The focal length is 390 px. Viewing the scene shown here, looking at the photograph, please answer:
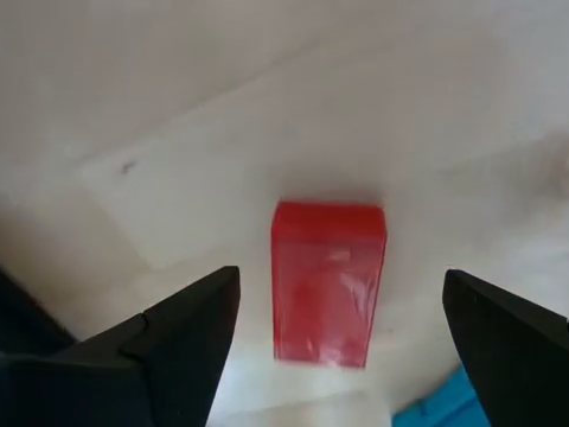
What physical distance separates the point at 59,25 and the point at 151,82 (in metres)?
0.026

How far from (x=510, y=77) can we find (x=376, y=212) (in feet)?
0.170

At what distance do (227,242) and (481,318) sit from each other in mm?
85

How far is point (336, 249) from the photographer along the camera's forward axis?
0.363 feet

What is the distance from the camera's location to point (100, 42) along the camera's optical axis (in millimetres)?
106

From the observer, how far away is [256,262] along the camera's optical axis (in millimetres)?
140

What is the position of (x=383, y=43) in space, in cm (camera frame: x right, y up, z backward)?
(2.6, 4.4, -9.8)

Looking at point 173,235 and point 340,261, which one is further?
point 173,235

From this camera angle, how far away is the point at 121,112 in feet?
0.381

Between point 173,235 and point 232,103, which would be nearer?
point 232,103

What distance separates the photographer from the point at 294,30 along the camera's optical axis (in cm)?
9.9

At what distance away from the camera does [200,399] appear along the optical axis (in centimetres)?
8.1

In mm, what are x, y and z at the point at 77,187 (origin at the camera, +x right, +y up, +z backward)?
(-69, 9, -132)

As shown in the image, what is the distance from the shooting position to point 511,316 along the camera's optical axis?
0.238 ft

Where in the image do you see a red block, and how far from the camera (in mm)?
(326, 295), 119 mm

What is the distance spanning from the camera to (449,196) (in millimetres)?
118

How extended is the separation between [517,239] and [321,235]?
0.068 metres

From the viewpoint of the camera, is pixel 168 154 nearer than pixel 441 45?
No
